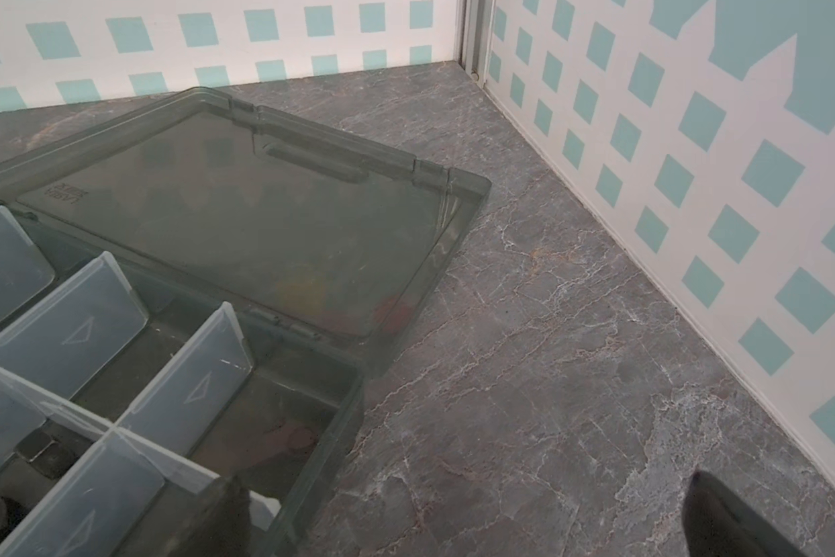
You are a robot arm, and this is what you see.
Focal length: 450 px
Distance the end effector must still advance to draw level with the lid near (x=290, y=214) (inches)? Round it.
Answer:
10 inches.
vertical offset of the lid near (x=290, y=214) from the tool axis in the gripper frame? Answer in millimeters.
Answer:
Down: 44 millimeters.
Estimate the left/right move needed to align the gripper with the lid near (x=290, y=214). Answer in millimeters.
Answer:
Left: 129 millimeters.
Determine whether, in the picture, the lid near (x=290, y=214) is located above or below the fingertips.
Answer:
Above.
